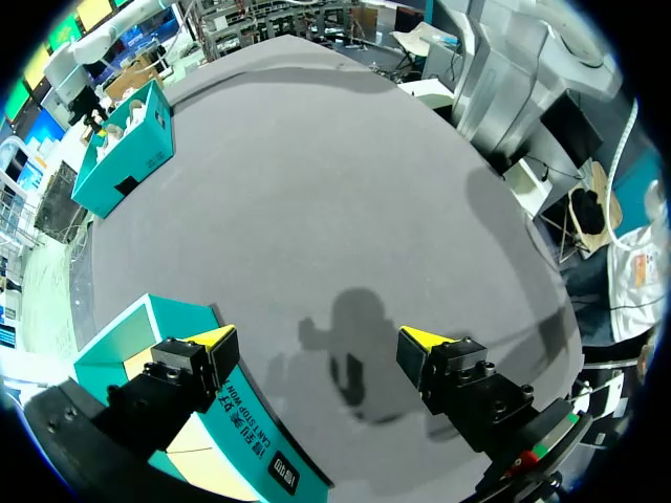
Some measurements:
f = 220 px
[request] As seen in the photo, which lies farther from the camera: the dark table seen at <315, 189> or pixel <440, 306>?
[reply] dark table seen at <315, 189>
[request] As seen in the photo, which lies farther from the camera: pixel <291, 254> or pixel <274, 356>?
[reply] pixel <291, 254>
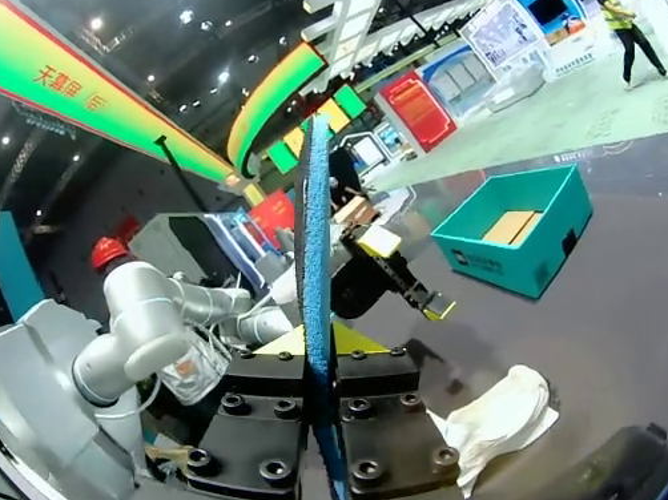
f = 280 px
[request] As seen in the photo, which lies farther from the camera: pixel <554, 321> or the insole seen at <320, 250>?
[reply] pixel <554, 321>
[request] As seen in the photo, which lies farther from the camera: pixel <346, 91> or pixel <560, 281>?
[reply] pixel <346, 91>
